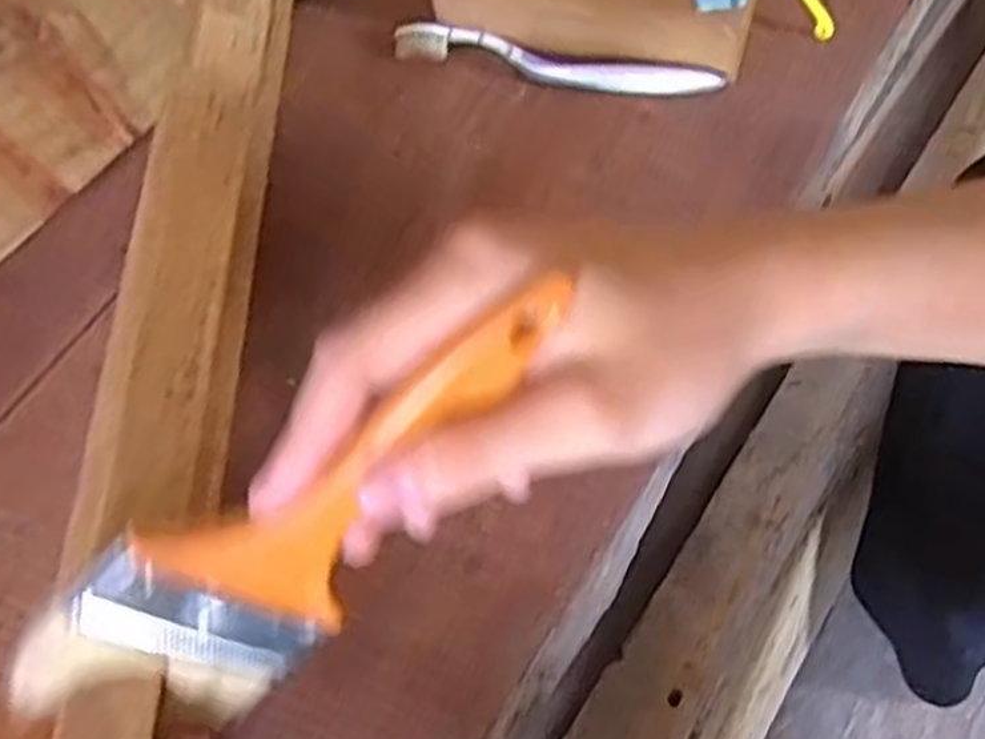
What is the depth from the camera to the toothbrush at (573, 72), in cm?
53.2
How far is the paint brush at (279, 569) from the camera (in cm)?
26.5
